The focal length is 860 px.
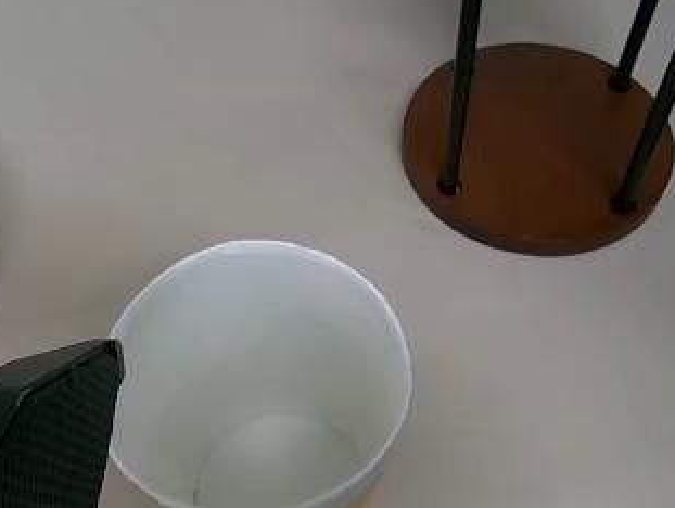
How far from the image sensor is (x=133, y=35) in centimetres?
39.2

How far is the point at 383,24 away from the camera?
393 mm

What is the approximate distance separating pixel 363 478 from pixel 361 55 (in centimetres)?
23.7

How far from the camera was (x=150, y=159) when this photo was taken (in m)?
0.35

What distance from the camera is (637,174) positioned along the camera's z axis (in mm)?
311

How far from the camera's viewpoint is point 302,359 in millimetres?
250

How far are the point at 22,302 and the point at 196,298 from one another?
0.12 metres

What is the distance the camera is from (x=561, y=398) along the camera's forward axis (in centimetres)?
29.0

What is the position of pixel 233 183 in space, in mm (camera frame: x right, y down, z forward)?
(-41, -28, 344)

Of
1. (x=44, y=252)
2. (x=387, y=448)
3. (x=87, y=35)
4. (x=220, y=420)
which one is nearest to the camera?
(x=387, y=448)

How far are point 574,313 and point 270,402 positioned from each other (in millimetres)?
115

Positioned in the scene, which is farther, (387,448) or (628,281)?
(628,281)

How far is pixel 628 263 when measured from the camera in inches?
12.60

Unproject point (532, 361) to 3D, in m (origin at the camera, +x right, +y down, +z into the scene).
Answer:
(0.068, 0.037, 0.298)

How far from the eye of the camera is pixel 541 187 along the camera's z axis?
33.0 centimetres

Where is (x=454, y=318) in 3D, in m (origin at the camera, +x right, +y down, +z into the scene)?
(0.042, 0.023, 0.308)

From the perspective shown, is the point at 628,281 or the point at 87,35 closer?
the point at 628,281

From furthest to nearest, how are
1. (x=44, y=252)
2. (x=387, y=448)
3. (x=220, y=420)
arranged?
(x=44, y=252) → (x=220, y=420) → (x=387, y=448)

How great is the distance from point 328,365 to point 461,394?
0.06 m

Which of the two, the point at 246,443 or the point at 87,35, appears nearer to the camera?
the point at 246,443

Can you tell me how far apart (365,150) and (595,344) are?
0.12 meters

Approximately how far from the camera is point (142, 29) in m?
0.39

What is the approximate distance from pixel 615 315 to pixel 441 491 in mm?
92
